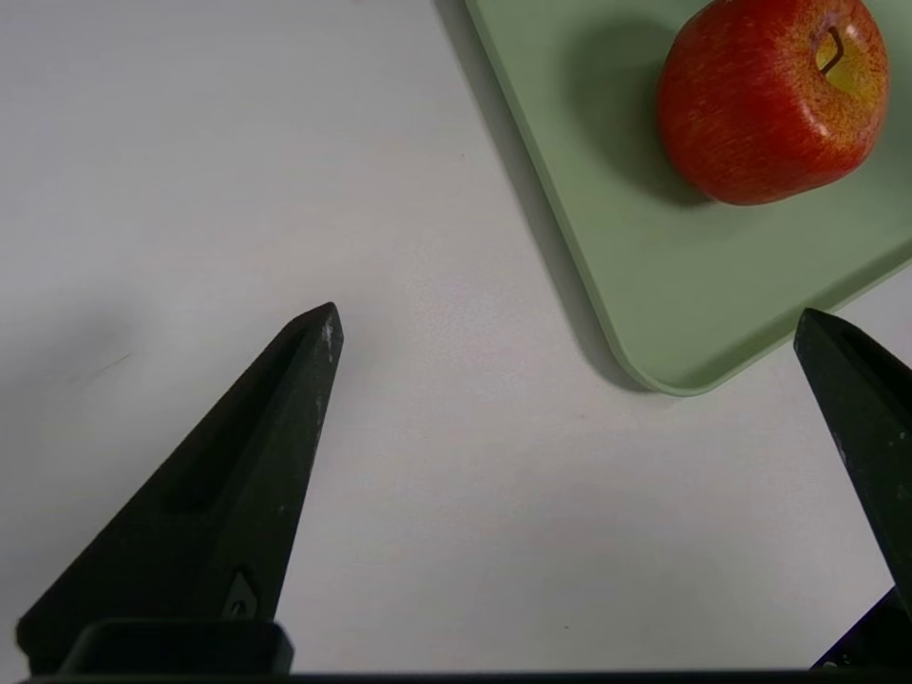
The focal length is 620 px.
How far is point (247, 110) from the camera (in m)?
0.19
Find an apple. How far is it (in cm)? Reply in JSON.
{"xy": [771, 98], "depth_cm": 19.4}
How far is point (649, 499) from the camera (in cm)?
24.2
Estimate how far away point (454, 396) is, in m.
0.21
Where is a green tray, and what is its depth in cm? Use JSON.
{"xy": [703, 274], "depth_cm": 25.8}
